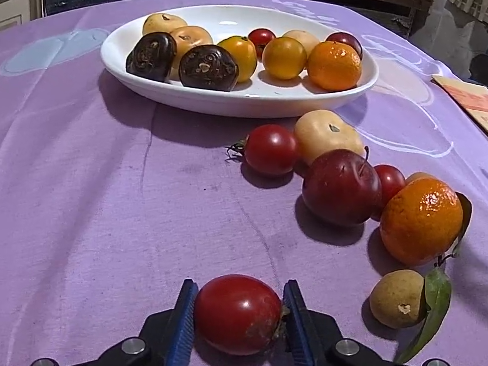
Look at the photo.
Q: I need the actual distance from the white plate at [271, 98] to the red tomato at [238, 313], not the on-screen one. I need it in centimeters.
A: Around 12.6 cm
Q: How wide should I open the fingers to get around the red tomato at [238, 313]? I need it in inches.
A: Around 1.2 in
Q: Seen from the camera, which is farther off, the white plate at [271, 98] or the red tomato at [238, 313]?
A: The white plate
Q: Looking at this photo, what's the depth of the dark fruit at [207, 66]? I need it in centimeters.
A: Around 19.4 cm
